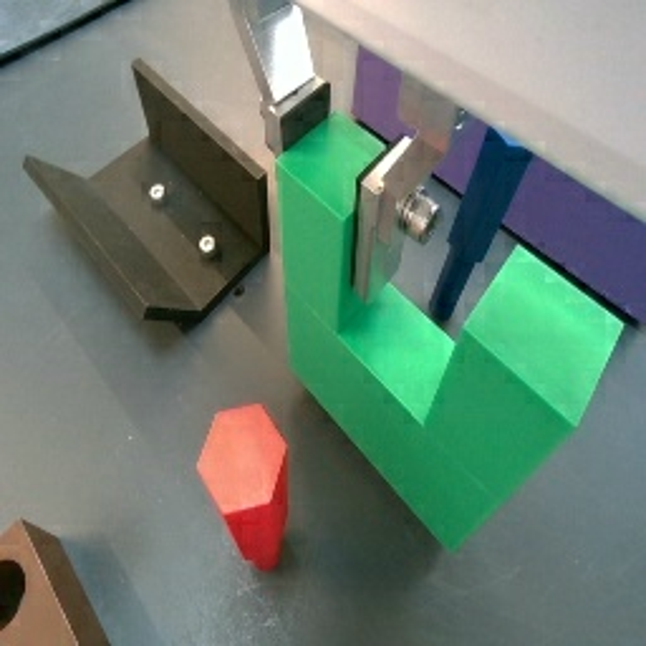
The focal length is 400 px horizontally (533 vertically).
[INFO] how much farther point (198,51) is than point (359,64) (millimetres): 62
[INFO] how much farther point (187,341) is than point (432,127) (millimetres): 120
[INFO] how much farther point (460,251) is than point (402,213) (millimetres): 80
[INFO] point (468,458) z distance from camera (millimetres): 131
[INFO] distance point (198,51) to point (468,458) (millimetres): 341
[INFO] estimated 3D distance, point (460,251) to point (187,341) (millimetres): 153
